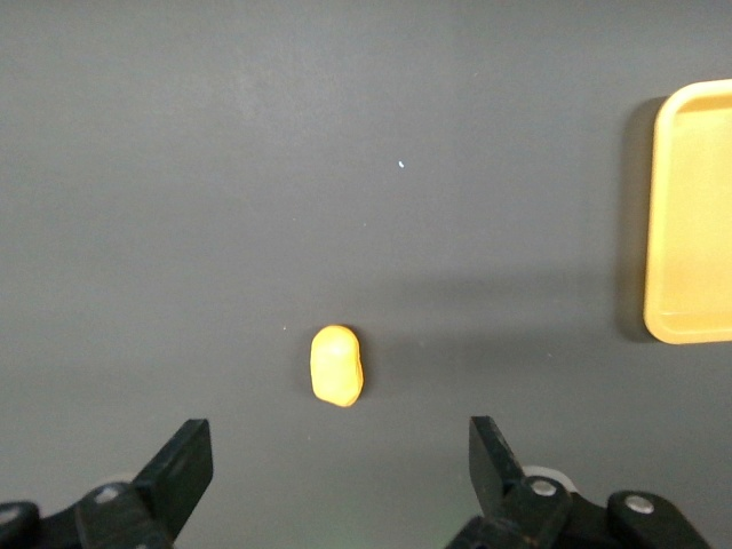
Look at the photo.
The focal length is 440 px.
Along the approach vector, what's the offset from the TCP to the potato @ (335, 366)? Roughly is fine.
roughly 12 in
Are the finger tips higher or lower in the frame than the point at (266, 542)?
higher
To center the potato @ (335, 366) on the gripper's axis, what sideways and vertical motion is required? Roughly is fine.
1 in to the left / 2 in down
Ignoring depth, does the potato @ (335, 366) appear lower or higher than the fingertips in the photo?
higher
